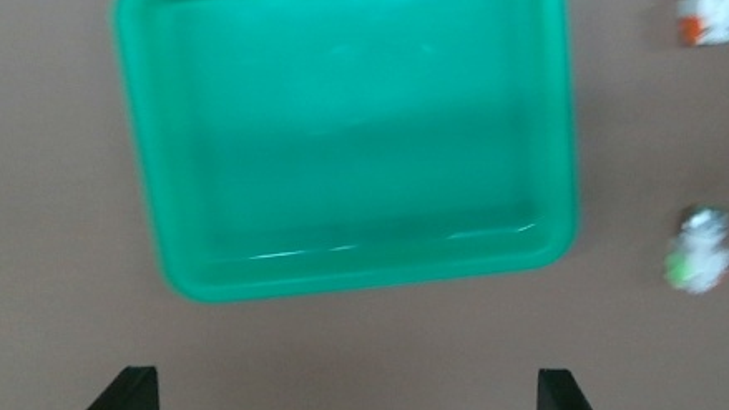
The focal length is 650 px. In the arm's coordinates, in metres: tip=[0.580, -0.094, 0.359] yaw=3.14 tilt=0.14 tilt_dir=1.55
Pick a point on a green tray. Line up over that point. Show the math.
Green tray: pixel (354, 117)
Spot straight below the gripper: (378, 113)
Error right in the image ≈ -0.019 m
Error up in the image ≈ -0.002 m
Image right, in the arm's axes = (cos(yaw), sin(yaw)) = (cos(3.14), sin(3.14)) = (-1.000, 0.002)
Image up, in the arm's axes = (-sin(yaw), cos(yaw)) = (-0.002, -1.000)
Move = error right * image right + error up * image up = -0.019 * (-1.000, 0.002) + (-0.002) * (-0.002, -1.000) = (0.019, 0.002) m
New position = tip + move = (0.580, -0.094) + (0.019, 0.002) = (0.599, -0.092) m
Length of the move = sqrt(0.019^2 + 0.002^2) = 0.019 m
Lined up before moving (within 0.02 m)? 0.019 < 0.02, so yes
